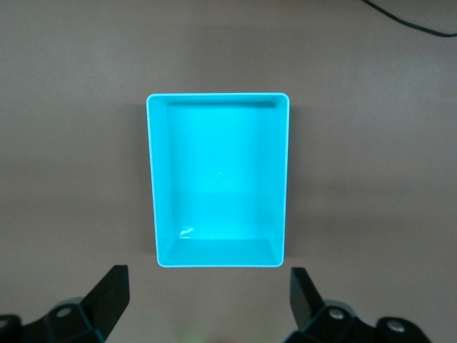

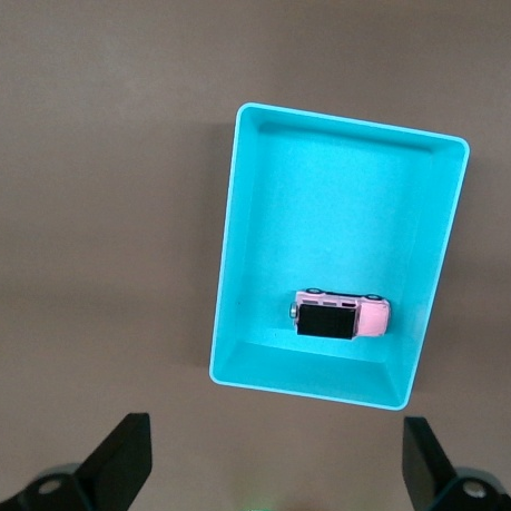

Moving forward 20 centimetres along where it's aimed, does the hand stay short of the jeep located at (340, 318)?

Yes.

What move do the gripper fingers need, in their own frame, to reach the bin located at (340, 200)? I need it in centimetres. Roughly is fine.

Right by 5 centimetres / up by 10 centimetres / forward by 38 centimetres.

